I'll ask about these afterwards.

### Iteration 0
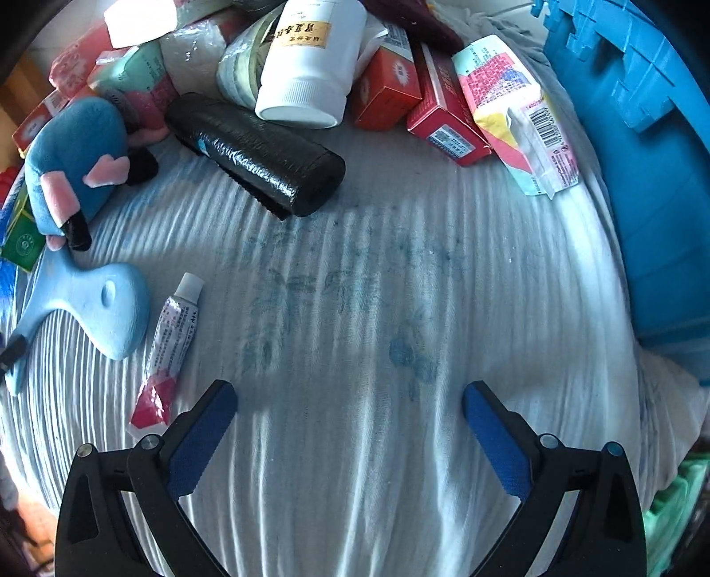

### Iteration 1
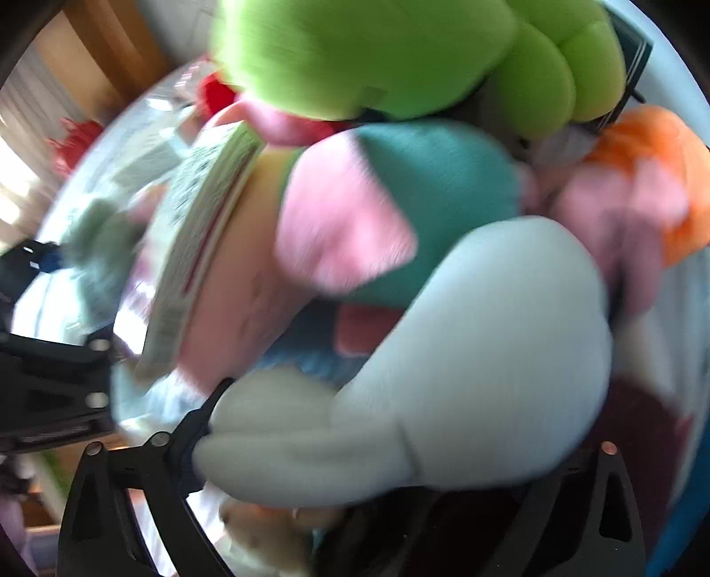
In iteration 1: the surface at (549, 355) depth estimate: 4.9cm.
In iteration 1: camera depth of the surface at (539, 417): 4.8cm.
